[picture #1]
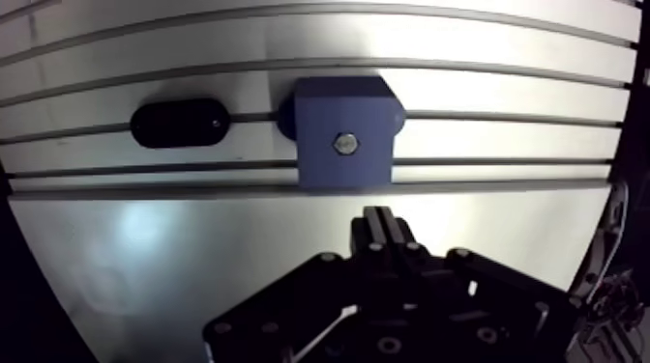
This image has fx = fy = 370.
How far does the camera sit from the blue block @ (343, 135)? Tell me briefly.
About 276 mm.
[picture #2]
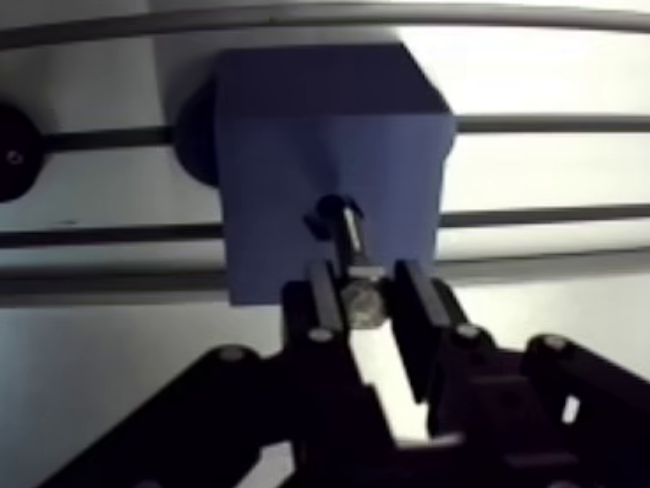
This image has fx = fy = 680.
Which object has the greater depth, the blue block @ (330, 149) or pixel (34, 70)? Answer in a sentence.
Pixel (34, 70) is deeper.
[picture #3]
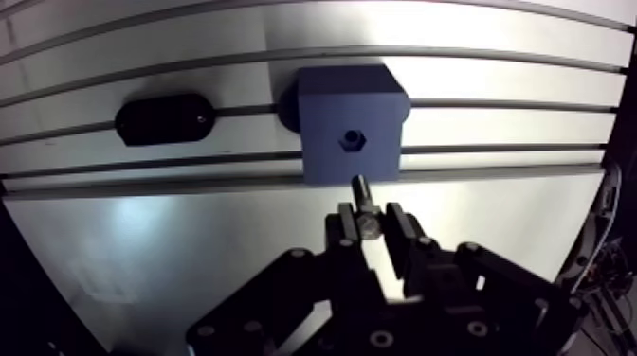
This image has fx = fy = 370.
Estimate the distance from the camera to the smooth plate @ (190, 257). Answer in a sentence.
It's 422 mm away.
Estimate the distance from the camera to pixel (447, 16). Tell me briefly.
Close to 271 mm.
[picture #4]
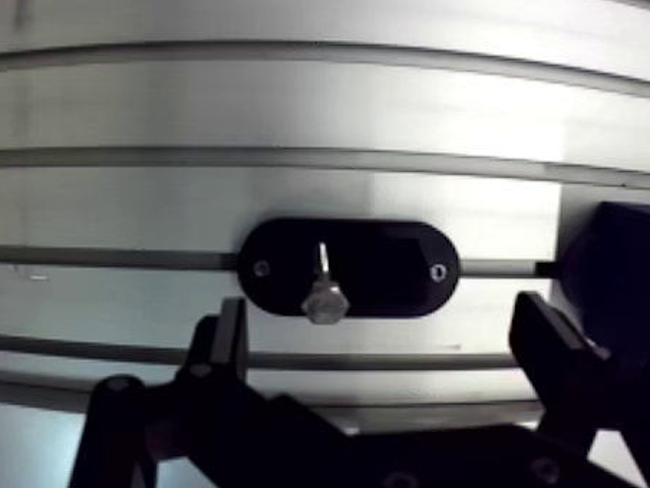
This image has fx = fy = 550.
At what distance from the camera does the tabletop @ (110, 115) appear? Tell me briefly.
Roughly 241 mm from the viewpoint.
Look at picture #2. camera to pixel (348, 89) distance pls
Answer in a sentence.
Pixel (348, 89) sits about 227 mm away.
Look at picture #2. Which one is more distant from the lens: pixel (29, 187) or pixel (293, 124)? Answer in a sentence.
Pixel (29, 187) is further.
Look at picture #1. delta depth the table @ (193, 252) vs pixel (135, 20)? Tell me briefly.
119 mm.
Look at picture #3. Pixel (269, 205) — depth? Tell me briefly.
Somewhere near 374 mm.
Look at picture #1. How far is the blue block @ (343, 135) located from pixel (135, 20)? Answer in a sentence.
I get 223 mm.
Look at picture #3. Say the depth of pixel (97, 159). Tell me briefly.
355 mm, roughly.
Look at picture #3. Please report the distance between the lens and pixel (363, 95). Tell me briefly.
245 mm or so.
